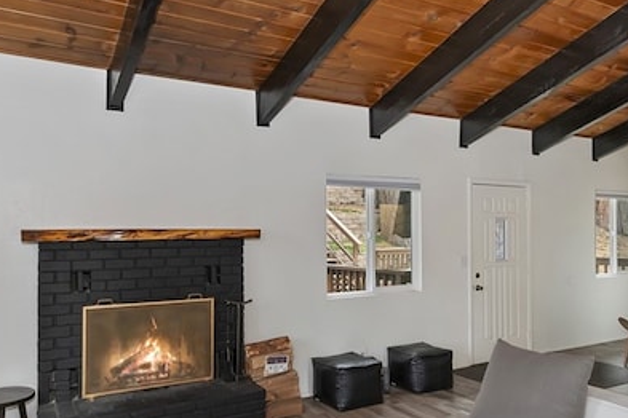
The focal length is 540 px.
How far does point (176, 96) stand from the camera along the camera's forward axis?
4.07 metres

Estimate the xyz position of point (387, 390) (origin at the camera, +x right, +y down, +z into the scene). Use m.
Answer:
(0.66, 1.63, 4.79)

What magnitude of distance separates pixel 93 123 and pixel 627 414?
355cm

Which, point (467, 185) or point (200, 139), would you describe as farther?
point (467, 185)

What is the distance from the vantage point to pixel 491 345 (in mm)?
5737

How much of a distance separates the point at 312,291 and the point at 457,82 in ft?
7.27

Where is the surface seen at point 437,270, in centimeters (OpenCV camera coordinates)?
(124, 62, 538)

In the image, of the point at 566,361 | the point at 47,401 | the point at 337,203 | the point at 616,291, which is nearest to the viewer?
the point at 566,361

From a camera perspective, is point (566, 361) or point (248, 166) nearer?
point (566, 361)

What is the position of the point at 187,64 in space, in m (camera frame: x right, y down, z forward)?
(-0.91, -1.04, 3.86)

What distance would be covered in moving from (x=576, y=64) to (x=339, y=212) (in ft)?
7.40

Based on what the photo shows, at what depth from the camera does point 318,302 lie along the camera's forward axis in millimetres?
4665

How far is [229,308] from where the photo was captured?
4090 millimetres

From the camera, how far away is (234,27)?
347 centimetres

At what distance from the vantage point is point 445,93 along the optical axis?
4891 millimetres

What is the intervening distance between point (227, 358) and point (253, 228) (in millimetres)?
1028

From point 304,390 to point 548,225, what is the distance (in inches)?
138

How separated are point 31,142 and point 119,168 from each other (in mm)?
578

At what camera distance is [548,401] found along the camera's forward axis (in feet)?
7.60

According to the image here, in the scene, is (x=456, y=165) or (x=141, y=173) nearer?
(x=141, y=173)

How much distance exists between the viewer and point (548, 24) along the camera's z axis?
3.87 meters

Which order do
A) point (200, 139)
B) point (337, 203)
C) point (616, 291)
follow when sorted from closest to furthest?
point (200, 139), point (337, 203), point (616, 291)

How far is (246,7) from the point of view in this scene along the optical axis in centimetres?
328
